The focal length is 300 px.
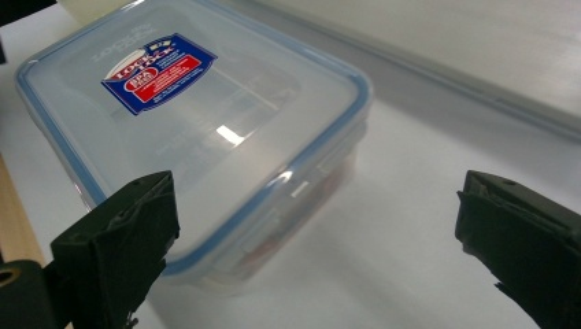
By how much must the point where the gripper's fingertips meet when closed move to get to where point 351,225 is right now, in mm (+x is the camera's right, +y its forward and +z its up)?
(26, 57, -28)

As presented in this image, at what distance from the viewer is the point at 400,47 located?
22.4cm

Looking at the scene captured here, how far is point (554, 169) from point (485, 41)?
0.10 meters

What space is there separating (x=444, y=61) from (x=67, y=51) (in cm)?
24.5

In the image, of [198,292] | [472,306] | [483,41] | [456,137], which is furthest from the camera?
[483,41]

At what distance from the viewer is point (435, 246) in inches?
6.16

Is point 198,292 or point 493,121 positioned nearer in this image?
point 198,292

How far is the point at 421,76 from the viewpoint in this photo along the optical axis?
22.4 centimetres

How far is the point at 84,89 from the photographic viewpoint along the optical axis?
15.8 cm

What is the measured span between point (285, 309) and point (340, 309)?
2.7 cm

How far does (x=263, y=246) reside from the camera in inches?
6.70

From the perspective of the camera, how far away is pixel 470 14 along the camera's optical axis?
9.29 inches

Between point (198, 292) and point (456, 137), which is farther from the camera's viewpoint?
point (456, 137)

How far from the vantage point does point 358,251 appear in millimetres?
161

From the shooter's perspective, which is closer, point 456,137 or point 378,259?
point 378,259

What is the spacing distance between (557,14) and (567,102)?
0.318ft

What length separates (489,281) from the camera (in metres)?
0.14

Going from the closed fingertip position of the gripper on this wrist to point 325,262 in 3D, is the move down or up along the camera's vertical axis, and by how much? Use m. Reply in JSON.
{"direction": "down", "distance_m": 0.046}

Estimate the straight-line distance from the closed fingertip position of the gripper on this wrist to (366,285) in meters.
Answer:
0.07

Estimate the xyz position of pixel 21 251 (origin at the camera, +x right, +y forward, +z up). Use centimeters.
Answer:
(-17.3, 19.1, -5.6)

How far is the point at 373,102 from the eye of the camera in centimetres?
21.7

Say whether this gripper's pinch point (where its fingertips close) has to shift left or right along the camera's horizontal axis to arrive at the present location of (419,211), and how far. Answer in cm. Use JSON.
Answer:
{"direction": "right", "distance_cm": 6.5}

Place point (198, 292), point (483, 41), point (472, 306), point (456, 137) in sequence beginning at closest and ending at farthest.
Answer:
point (472, 306)
point (198, 292)
point (456, 137)
point (483, 41)

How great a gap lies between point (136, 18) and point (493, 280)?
25.2cm

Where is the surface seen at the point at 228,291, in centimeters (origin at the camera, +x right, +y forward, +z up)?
(-3.3, 15.9, -6.8)

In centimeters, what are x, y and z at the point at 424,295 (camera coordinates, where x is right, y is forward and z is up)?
(6.6, 14.5, -6.4)

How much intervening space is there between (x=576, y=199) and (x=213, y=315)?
0.661 ft
